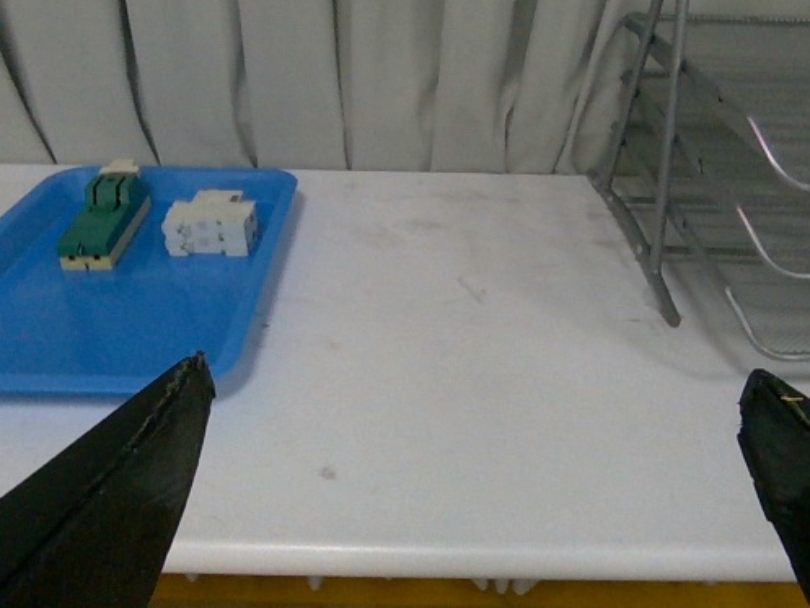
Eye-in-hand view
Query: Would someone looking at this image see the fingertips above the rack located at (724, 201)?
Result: no
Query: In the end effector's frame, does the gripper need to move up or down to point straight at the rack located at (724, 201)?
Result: down
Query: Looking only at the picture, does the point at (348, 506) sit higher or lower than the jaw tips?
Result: lower
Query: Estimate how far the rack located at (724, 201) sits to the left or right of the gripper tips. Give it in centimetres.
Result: right: 22.5 centimetres
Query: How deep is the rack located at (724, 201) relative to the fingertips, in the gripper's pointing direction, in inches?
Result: ~13.5 inches
